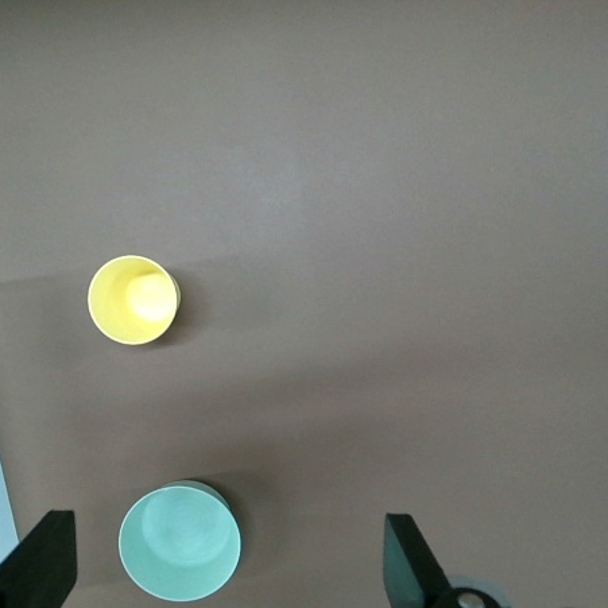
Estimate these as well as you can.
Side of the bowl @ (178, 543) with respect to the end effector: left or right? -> From the hand's current position, the bowl @ (178, 543) is to the left.
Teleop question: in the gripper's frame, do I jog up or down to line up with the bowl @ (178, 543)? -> In the tool frame, pointing straight at the bowl @ (178, 543) requires the gripper to move down.
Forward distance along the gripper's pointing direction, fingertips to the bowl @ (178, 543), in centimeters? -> Along the tool axis, the bowl @ (178, 543) sits beyond the tool tip by 37.1 centimeters.
